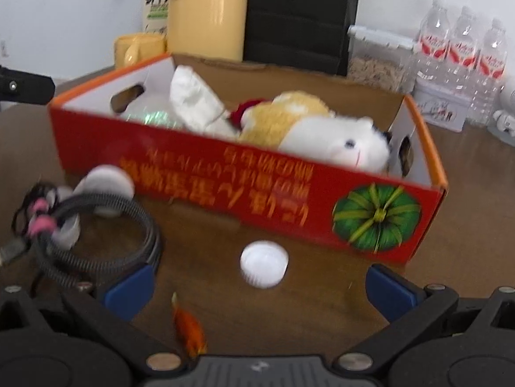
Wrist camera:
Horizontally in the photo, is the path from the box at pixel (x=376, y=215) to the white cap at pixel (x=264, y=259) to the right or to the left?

left

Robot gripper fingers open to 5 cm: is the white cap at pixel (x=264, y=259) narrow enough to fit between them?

Yes

